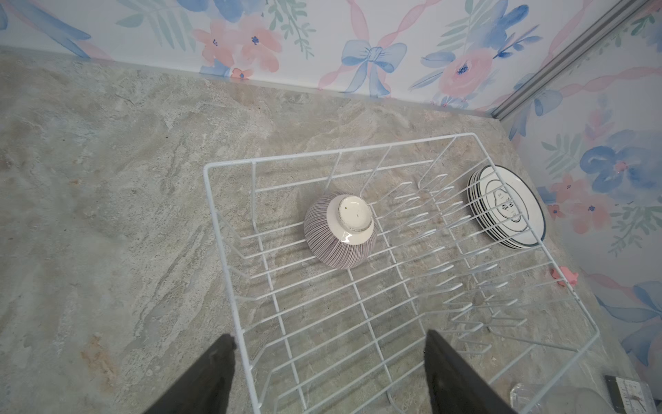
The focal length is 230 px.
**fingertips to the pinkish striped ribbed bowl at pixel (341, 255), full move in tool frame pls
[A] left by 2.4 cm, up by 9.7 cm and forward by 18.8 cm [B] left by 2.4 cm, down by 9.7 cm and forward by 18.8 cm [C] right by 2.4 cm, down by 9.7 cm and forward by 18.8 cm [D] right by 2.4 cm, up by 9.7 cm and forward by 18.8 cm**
[C] right by 2.4 cm, down by 9.7 cm and forward by 18.8 cm

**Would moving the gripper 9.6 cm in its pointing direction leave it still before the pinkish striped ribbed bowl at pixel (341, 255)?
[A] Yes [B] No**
[A] Yes

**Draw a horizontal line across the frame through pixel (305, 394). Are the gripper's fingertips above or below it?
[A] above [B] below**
[A] above

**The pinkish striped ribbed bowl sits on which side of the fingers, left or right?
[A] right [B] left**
[A] right

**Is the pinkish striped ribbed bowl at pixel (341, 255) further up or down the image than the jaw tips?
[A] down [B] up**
[B] up

